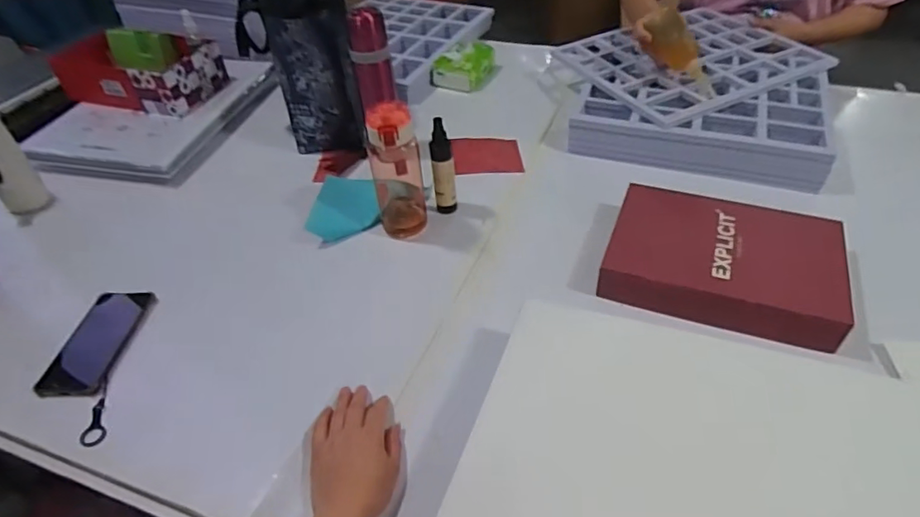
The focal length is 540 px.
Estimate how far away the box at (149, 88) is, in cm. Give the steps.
Opposite edges: (49, 61), (230, 82)
Real span ≈ 37.6 cm
Span in the image = √((230 − 49)² + (82 − 61)²) = 182 px
Distance from the camera = focal length × real span / span in the image = 540 × 37.6 / 182 = 111.6 cm
